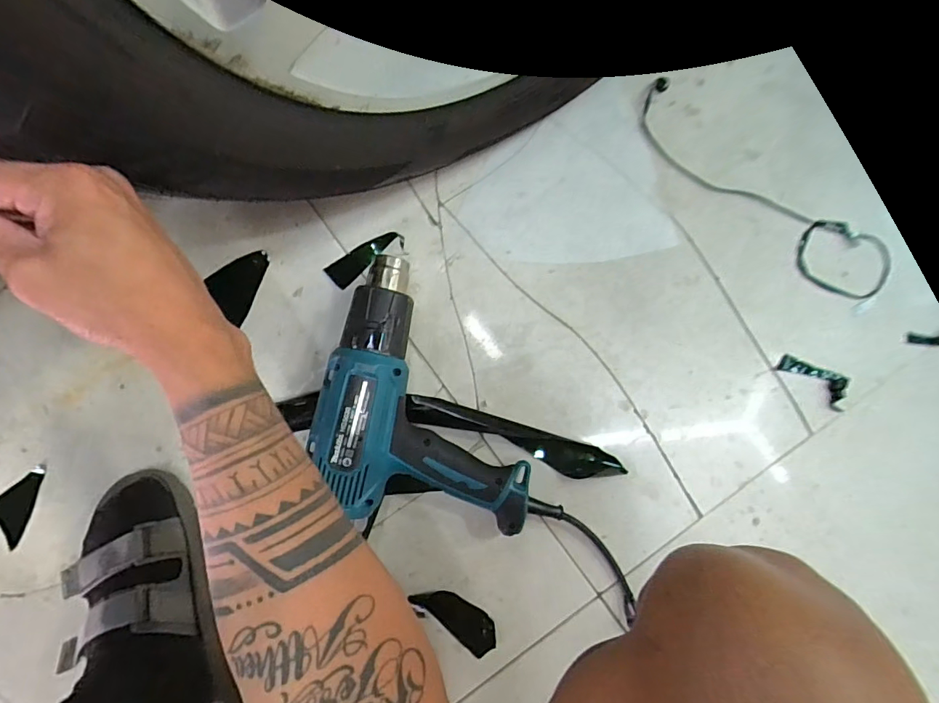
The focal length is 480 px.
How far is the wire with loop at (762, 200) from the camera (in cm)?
46.2
